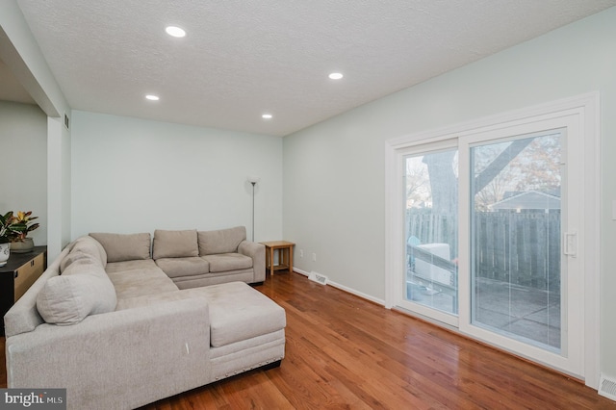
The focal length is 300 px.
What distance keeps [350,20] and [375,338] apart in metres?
2.76

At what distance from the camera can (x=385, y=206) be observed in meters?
3.75

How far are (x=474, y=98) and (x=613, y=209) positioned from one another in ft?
4.58

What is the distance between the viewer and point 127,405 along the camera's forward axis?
182 centimetres

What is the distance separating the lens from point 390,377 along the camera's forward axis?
228cm

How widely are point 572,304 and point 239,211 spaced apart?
15.4ft

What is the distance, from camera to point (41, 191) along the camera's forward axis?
402 cm

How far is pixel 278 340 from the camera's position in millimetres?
2383

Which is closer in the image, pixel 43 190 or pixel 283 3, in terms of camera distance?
pixel 283 3

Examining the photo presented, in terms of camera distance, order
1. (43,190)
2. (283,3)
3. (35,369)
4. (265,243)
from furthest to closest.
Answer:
(265,243), (43,190), (283,3), (35,369)

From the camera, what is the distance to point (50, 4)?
2.01 metres

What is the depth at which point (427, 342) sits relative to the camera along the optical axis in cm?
285

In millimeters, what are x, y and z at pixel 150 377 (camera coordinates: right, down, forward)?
(-983, 1079, 1884)

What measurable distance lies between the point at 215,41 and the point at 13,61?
1392 mm

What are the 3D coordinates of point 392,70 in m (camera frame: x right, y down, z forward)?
(0.84, -1.33, 3.00)

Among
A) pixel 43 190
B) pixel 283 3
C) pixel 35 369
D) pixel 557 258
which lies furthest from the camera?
pixel 43 190

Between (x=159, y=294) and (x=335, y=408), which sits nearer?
(x=335, y=408)

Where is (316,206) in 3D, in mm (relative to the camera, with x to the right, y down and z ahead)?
(138, 24, 5086)

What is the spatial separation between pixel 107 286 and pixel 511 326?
3.32 meters

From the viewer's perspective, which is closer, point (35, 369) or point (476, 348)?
point (35, 369)

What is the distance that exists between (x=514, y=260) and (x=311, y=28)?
2.58m

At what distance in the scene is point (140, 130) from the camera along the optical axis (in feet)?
15.6

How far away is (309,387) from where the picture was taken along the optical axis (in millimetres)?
2158
